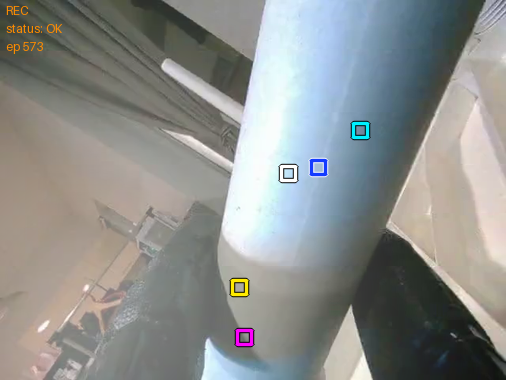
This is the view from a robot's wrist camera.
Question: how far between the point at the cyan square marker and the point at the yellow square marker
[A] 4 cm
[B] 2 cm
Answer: A

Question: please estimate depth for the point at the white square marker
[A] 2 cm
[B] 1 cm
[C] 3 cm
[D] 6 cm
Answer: D

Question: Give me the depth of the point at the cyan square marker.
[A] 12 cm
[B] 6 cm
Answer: B

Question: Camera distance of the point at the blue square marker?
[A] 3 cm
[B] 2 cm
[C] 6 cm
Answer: C

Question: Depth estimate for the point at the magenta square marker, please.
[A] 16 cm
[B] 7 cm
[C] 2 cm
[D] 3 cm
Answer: B

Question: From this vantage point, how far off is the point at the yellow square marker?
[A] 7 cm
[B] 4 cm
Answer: A

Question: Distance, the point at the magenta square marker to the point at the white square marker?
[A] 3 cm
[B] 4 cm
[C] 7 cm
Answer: B

